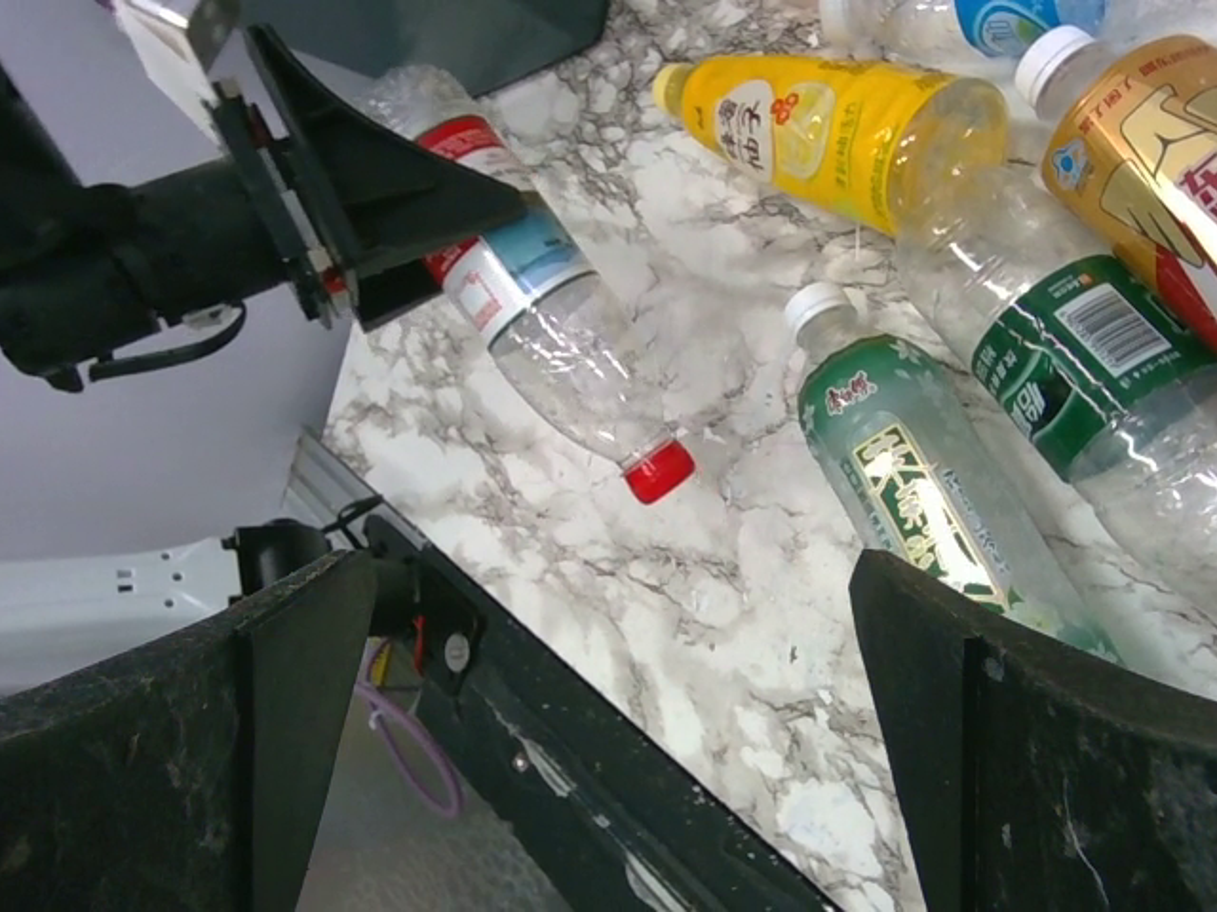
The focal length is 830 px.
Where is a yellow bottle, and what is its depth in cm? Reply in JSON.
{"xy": [860, 132], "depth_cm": 33.8}
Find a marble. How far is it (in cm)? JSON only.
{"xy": [681, 593], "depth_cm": 47.4}
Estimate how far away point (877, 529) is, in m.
0.324
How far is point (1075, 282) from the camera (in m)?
0.284
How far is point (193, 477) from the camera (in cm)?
81.3
